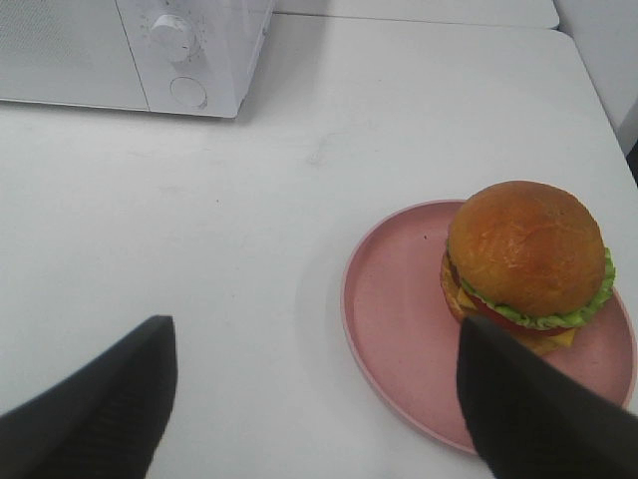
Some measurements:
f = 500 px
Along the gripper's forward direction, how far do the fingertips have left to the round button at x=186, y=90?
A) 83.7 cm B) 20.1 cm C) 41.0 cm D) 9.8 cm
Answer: C
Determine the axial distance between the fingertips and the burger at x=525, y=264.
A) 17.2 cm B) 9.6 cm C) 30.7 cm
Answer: A
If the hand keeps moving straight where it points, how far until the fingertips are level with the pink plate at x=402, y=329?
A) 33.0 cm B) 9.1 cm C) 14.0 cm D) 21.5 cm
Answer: D
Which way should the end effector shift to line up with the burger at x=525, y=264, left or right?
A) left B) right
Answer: B
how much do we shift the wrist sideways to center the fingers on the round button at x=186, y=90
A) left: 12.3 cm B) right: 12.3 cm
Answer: A
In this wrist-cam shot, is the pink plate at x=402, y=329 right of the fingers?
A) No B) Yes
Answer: B
